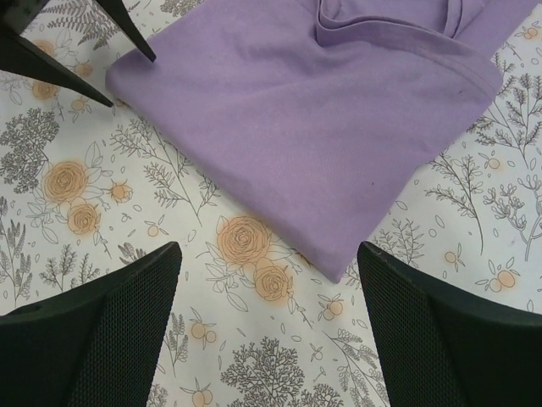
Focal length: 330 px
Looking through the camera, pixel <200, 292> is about 26.1 centimeters away.
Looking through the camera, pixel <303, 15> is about 31.5 centimeters away.
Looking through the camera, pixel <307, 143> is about 28.9 centimeters away.
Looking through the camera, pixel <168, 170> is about 29.1 centimeters away.
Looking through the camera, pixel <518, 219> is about 26.0 centimeters away.
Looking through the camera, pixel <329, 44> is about 30.0 centimeters away.
